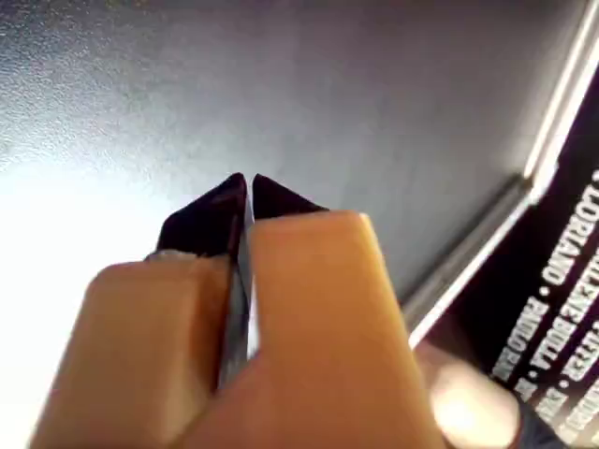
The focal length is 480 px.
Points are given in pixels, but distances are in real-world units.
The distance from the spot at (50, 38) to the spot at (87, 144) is 43 mm.
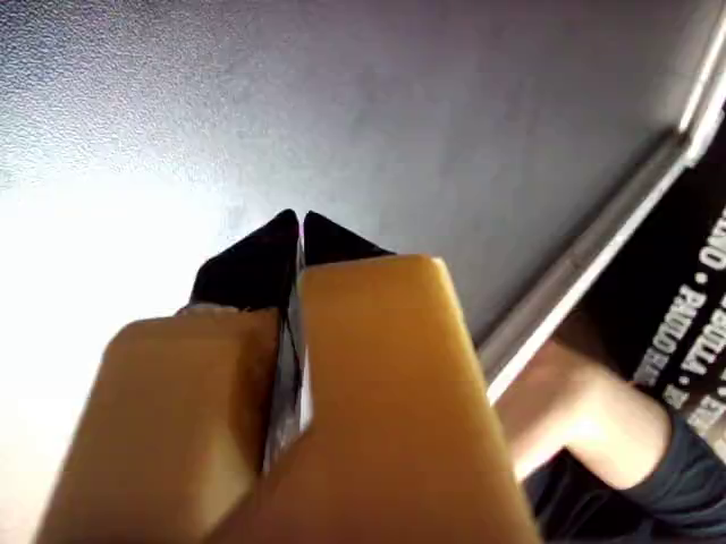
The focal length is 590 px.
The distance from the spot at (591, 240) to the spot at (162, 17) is 385 mm.
